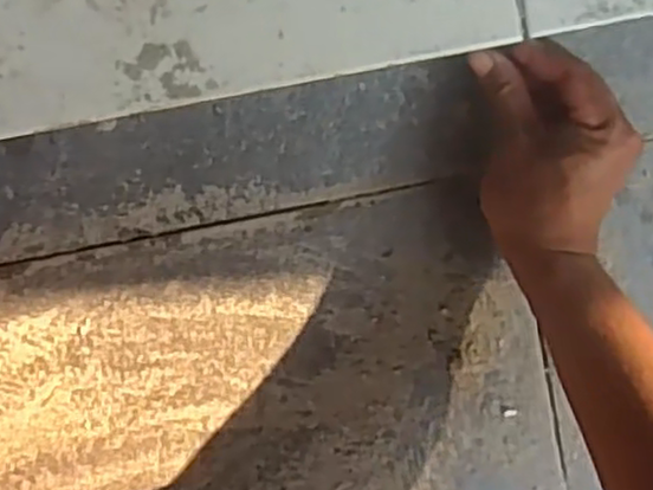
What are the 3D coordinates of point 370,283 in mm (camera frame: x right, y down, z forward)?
(24, 20, 501)

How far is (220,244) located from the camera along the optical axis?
48.0cm

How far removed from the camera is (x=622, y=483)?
1.410 ft

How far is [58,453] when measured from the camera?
48.9 centimetres

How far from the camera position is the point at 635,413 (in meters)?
0.413

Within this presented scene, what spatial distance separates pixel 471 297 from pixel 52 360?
252 mm

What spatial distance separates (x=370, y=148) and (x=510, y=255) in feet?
0.322

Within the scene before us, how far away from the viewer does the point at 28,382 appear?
477mm

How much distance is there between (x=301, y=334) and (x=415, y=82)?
0.164 metres

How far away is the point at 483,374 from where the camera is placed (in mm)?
525

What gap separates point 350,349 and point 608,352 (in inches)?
5.83

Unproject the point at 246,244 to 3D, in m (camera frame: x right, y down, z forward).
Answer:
(-0.049, -0.002, 0.482)

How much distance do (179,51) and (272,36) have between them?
0.164 feet

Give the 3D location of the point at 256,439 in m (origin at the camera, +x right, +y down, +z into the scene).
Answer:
(-0.045, 0.113, 0.510)

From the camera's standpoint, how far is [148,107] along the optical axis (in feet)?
1.347

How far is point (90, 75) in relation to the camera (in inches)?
15.80

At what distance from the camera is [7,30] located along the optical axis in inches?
15.27

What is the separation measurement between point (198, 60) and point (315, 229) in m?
0.131
